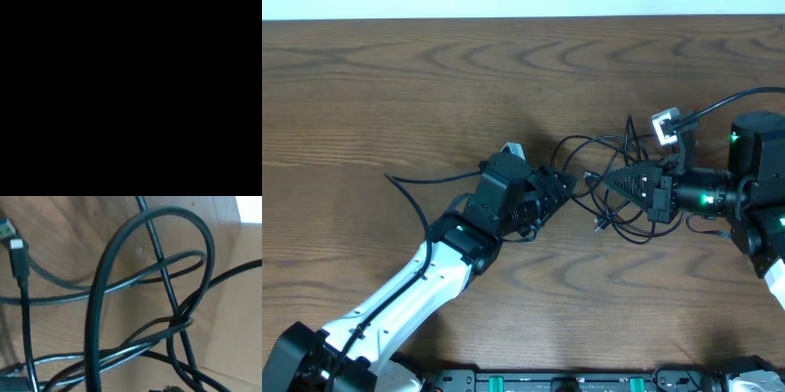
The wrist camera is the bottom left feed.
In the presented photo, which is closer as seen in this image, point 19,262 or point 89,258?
point 19,262

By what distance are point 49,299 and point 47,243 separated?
49mm

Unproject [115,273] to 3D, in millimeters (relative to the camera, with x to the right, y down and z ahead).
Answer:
(-19, -24, 367)

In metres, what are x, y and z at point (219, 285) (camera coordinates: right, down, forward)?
(0.220, -0.022, 0.849)

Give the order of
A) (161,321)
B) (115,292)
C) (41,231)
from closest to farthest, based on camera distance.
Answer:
(41,231) → (115,292) → (161,321)

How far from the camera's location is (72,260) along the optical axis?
289 mm

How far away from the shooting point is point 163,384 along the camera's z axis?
621 millimetres

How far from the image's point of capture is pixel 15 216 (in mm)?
219

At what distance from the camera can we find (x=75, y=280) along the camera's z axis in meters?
0.30

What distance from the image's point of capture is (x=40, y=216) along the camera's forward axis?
24.1cm

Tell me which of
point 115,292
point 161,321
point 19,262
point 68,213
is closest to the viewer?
point 19,262

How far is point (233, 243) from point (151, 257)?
52.9 cm

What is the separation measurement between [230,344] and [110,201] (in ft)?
2.10

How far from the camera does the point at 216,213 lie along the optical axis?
0.69m

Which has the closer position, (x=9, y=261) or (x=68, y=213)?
(x=9, y=261)

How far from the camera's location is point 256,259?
89.7cm

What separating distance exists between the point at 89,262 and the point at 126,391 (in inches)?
9.14

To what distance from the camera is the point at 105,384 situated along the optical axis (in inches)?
15.82

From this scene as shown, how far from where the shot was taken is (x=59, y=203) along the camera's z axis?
0.849 feet

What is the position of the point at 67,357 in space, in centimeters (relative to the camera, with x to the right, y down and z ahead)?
(-6.4, 6.3, 30.6)

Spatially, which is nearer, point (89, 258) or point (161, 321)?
point (89, 258)

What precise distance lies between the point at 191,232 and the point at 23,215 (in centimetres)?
39.5

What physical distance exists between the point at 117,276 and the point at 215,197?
0.39 meters
